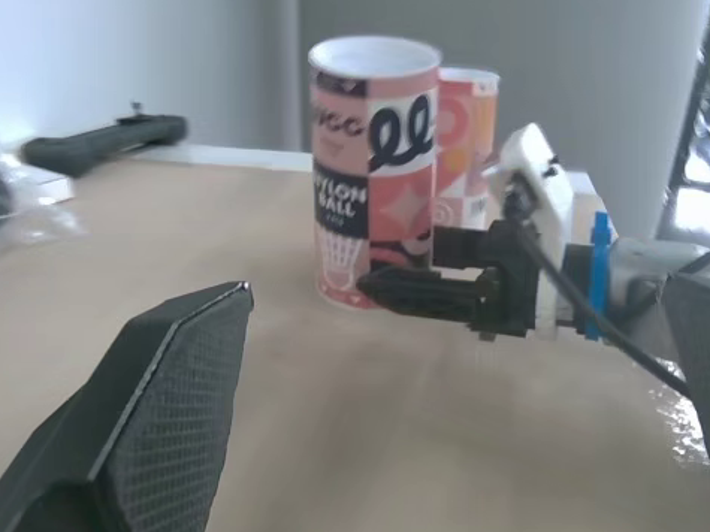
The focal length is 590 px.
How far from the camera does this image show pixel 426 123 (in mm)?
347

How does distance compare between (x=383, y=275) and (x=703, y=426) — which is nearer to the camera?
(x=703, y=426)

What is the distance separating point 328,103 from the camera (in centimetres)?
34.0

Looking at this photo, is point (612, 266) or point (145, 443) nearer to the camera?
point (145, 443)

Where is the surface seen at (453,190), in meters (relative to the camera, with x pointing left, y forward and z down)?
(-0.080, 0.477, -0.062)

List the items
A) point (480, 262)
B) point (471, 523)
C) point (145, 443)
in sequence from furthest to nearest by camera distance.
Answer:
point (480, 262) > point (471, 523) > point (145, 443)

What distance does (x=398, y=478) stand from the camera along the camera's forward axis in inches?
11.16

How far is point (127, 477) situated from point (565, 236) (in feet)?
0.95

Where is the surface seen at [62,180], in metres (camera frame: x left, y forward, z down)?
(0.311, 0.649, -0.091)

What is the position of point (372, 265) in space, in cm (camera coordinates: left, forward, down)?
(-1.1, 37.5, -0.1)

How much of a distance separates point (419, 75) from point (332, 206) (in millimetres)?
95

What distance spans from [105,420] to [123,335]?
0.01m

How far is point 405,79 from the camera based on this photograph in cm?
32.7

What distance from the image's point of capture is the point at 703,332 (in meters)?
0.09

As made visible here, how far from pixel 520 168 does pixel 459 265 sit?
8.2cm

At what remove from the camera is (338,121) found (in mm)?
341

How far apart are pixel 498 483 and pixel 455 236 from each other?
15.8 centimetres

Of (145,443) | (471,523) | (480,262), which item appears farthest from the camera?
(480,262)

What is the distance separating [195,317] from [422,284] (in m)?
0.28

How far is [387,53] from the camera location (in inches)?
13.75

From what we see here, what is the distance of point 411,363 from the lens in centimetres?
38.0

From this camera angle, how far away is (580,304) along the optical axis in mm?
292

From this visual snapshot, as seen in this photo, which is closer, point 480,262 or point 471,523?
point 471,523
